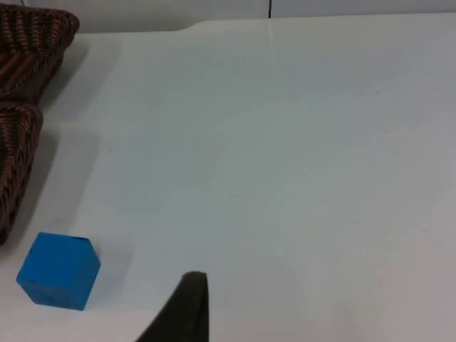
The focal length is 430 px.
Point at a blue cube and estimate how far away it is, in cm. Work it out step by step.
Position in the image: (59, 270)
Opposite edges: (22, 265), (96, 276)
Apparent size = √((96 − 22)² + (276 − 265)²) = 75 px
Real size ≈ 6.6 cm
Depth = focal length × real size / apparent size = 430 × 6.6 / 75 = 37.8 cm
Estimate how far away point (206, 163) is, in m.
0.52
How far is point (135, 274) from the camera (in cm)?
42.9
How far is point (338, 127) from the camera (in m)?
0.56
